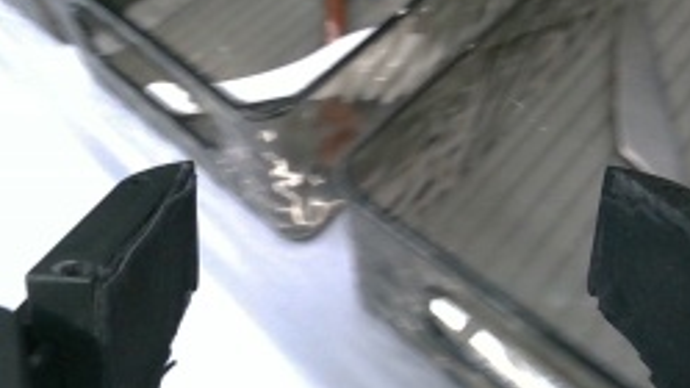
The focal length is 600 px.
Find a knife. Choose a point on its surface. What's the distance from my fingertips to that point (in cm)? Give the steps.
Where the fingertips would meet: at (382, 190), depth ≈ 11.2 cm
Knife: at (647, 142), depth ≈ 23.8 cm
Ahead = object depth − fingertip depth = 23.8 − 11.2 = 12.6 cm
Right of the fingertips ≈ 11.5 cm
Down from the fingertips ≈ -1.2 cm
Total distance = √(ahead² + right² + down²) = √(12.6² + 11.5² + (-1.2)²) = 17.1 cm
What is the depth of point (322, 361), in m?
0.20
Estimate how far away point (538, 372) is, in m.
0.14
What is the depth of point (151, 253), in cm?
7.6
